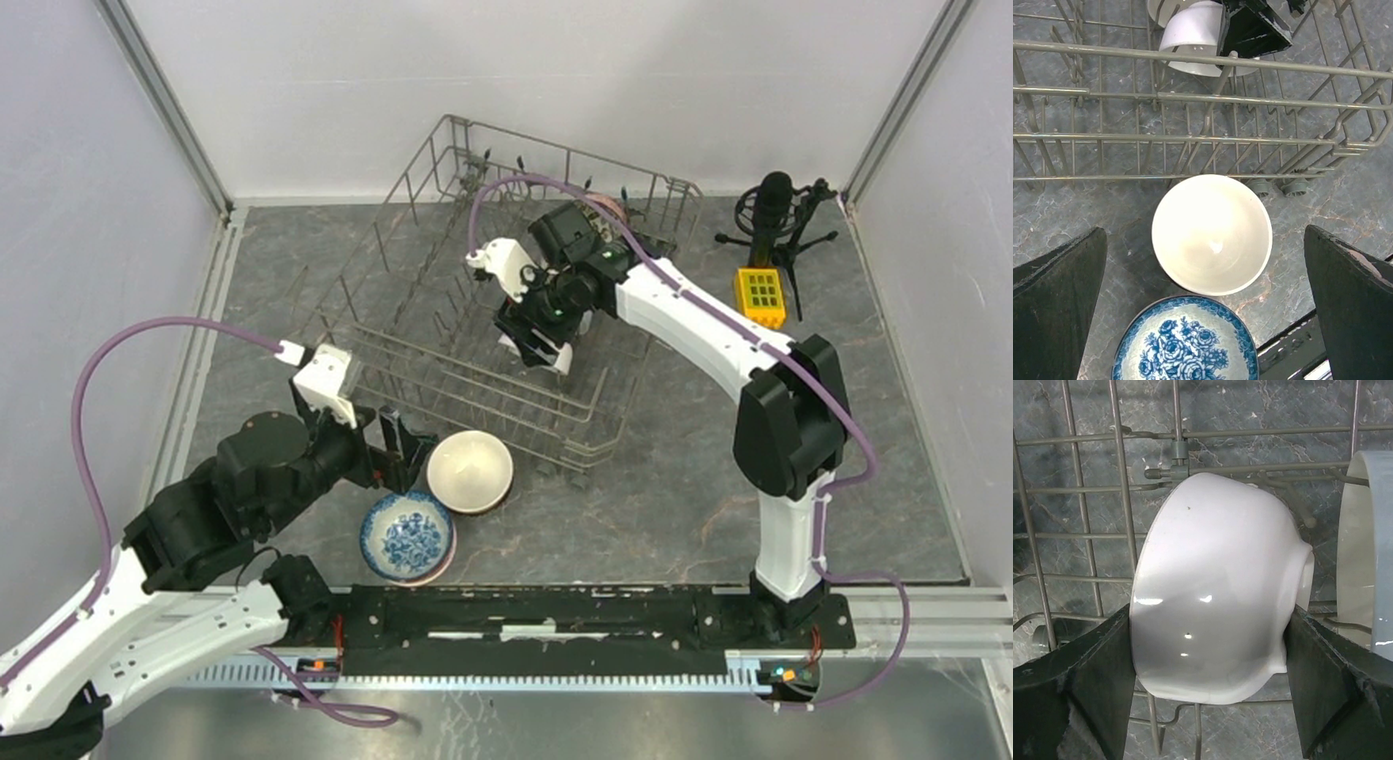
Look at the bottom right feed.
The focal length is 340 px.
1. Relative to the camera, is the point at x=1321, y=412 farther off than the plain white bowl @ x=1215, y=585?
Yep.
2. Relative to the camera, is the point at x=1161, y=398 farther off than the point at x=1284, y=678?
Nope.
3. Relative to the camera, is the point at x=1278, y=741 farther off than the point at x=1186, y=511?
Yep.
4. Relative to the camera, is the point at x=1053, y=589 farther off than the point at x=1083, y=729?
Yep.
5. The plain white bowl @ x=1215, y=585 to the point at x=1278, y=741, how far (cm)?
26.0 cm.
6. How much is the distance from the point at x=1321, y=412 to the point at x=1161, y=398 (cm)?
11.1 cm.
